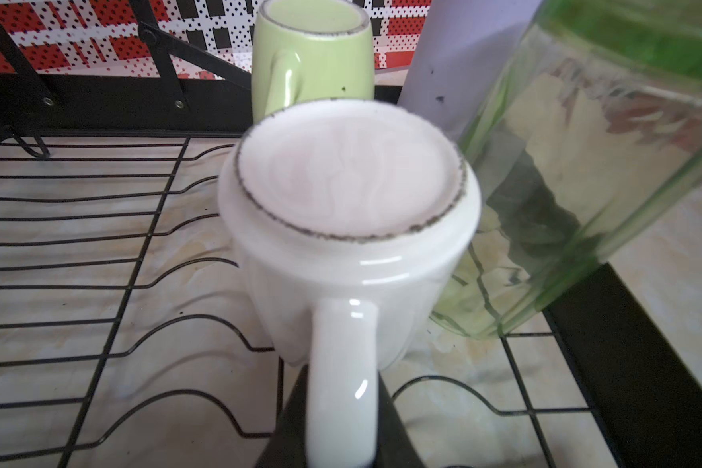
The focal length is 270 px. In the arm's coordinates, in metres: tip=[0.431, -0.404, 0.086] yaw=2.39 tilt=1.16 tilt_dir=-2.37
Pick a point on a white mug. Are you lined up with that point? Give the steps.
White mug: at (347, 238)
Where the gripper would land if lowered vertically: (337, 378)
Error right in the image ≈ -0.002 m
Error up in the image ≈ 0.014 m
Image right, in the arm's axes = (cos(yaw), sin(yaw)) = (cos(2.39), sin(2.39)) = (-0.731, 0.683)
Image up, in the arm's axes = (-sin(yaw), cos(yaw)) = (-0.683, -0.731)
Move = error right * image right + error up * image up = -0.002 * (-0.731, 0.683) + 0.014 * (-0.683, -0.731) = (-0.008, -0.012) m
Goal = tip + move = (0.431, -0.404) + (-0.008, -0.012) = (0.423, -0.416) m
Distance to move = sqrt((-0.008)^2 + (-0.012)^2) = 0.014 m
Lined up (within 0.02 m)? 0.014 < 0.02, so yes
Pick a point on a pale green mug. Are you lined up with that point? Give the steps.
Pale green mug: at (314, 60)
Where the gripper would land if lowered vertically: (337, 378)
Error right in the image ≈ -0.015 m
Error up in the image ≈ 0.113 m
Image right, in the arm's axes = (cos(yaw), sin(yaw)) = (cos(2.39), sin(2.39)) = (-0.731, 0.683)
Image up, in the arm's axes = (-sin(yaw), cos(yaw)) = (-0.683, -0.731)
Move = error right * image right + error up * image up = -0.015 * (-0.731, 0.683) + 0.113 * (-0.683, -0.731) = (-0.066, -0.093) m
Goal = tip + move = (0.431, -0.404) + (-0.066, -0.093) = (0.365, -0.497) m
Distance to move = sqrt((-0.066)^2 + (-0.093)^2) = 0.114 m
Lined up (within 0.02 m)? 0.114 >= 0.02, so no
